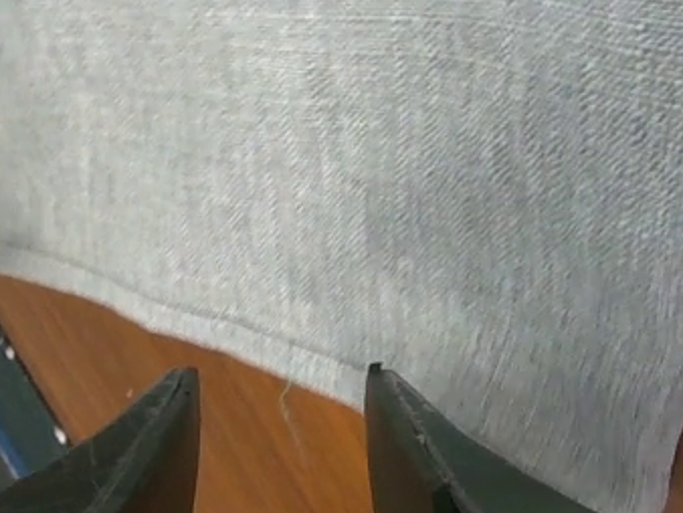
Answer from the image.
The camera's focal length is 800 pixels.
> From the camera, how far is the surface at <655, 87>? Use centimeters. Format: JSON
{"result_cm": 12.9}
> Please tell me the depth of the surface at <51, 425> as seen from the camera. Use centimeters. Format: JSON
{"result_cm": 33.3}
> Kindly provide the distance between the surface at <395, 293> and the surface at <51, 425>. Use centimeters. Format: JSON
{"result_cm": 21.5}
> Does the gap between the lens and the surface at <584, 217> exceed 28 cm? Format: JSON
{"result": false}
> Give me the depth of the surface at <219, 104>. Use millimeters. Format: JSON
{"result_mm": 188}
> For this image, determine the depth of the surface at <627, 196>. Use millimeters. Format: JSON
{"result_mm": 139}
